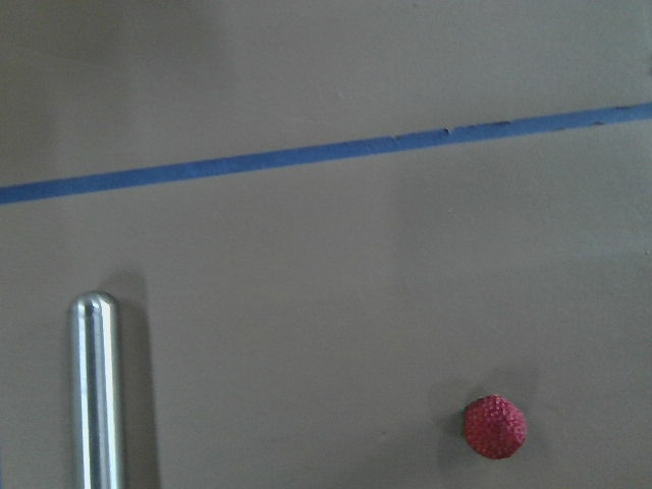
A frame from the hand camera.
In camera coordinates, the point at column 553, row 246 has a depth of 26.7 cm.
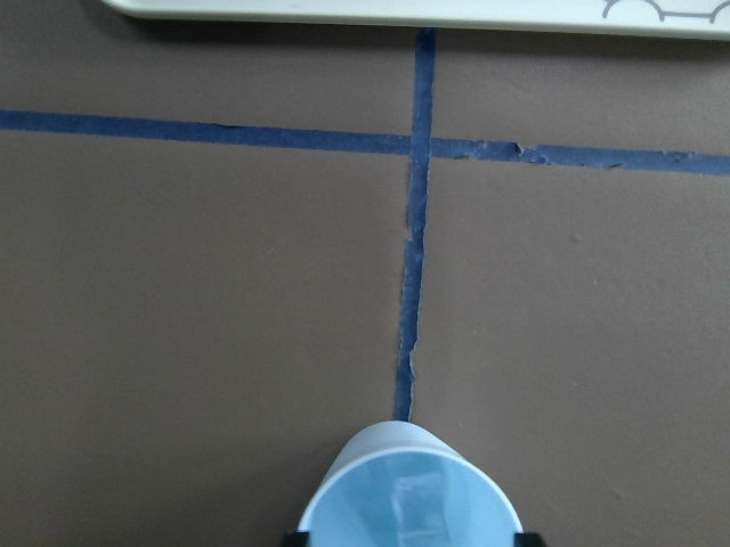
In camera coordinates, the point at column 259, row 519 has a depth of 25.5 cm.
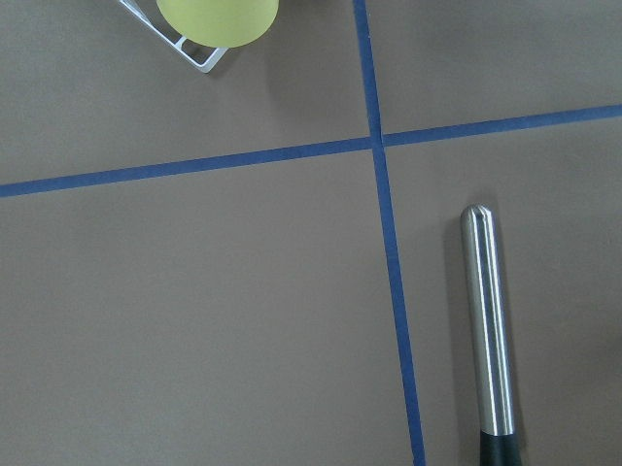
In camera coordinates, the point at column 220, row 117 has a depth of 36.1 cm.
